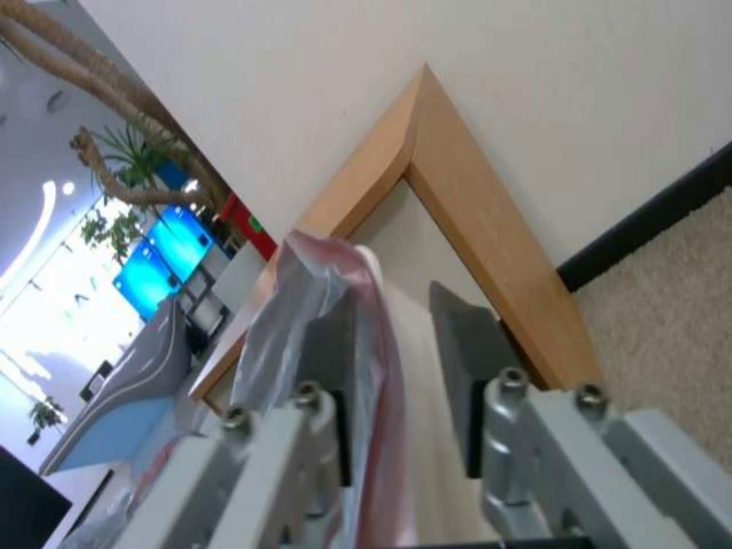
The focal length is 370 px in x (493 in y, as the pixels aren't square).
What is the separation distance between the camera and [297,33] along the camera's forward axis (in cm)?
63.8

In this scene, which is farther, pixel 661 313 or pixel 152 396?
pixel 152 396

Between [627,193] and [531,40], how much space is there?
264 millimetres

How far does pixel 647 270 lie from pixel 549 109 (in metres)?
0.270

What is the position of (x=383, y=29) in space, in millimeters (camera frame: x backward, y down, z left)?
(-609, -303, -28)

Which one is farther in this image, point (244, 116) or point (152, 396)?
point (152, 396)

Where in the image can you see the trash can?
(416,428)

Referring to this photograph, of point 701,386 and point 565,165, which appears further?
point 565,165

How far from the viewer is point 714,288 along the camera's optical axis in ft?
1.767

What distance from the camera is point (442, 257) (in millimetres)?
360

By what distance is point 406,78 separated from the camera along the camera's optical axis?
2.076 feet

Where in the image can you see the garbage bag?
[306,306]

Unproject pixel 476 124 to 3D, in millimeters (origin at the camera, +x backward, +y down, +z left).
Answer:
(-640, -196, -188)

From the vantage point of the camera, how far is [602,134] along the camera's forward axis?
0.611m

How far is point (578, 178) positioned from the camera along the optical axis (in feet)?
2.121

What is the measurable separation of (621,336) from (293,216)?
0.618 m

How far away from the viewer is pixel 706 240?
0.589 metres

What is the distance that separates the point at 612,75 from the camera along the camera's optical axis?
576 mm

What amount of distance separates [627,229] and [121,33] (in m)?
0.968
